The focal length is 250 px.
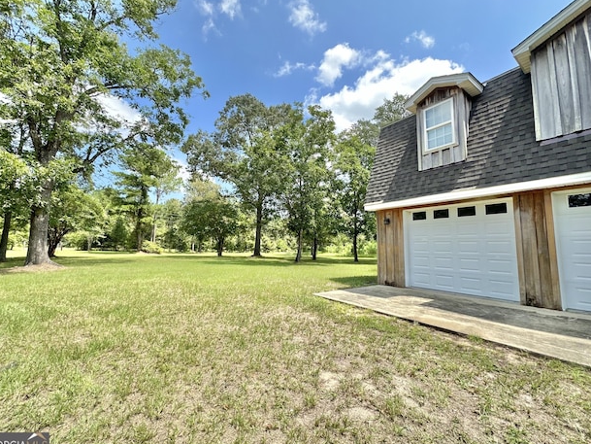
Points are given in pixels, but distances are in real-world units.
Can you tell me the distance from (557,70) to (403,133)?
11.6 feet

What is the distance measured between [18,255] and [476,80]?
107ft

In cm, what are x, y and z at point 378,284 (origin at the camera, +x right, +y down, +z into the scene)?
(254, 189, 773)

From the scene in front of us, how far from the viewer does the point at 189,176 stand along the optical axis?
23016 millimetres

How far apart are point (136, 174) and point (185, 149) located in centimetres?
647

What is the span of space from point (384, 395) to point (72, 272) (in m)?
12.2

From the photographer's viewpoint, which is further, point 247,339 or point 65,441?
point 247,339

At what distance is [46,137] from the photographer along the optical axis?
426 inches

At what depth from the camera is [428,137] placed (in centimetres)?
716

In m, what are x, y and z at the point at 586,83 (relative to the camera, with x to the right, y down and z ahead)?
(5.49, -2.62, 4.87)

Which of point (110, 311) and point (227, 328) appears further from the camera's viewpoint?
point (110, 311)

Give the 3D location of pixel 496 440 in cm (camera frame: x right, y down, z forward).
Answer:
(138, 150, 175)

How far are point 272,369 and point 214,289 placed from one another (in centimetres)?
467

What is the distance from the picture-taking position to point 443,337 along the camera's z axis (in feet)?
11.7

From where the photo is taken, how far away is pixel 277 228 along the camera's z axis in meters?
23.7

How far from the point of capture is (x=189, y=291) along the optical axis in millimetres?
6501

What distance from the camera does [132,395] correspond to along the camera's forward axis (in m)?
2.17

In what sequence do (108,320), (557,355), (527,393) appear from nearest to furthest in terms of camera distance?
1. (527,393)
2. (557,355)
3. (108,320)

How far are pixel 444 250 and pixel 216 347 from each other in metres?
6.03

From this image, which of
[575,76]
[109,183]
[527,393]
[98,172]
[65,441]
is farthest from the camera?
[109,183]

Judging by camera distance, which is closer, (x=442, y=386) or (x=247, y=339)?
(x=442, y=386)

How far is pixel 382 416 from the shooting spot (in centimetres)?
200

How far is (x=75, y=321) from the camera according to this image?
404cm
